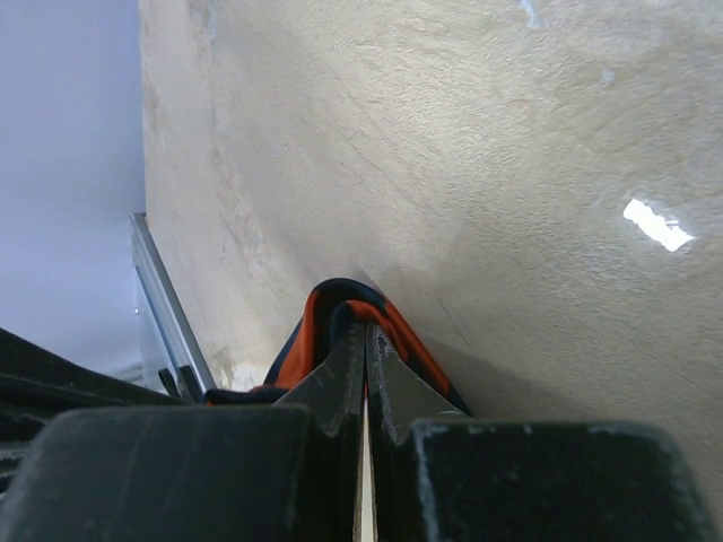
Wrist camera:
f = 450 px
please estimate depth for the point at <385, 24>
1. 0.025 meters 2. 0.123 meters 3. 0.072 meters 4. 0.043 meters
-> 2
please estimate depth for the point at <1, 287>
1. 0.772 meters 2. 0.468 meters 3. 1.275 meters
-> 2
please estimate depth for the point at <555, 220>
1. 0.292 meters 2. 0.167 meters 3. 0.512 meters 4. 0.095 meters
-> 4
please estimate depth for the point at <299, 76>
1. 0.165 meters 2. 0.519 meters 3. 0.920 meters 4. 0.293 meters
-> 1
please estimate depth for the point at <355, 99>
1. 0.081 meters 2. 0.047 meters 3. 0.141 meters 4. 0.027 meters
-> 3
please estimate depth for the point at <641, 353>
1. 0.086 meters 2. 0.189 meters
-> 1
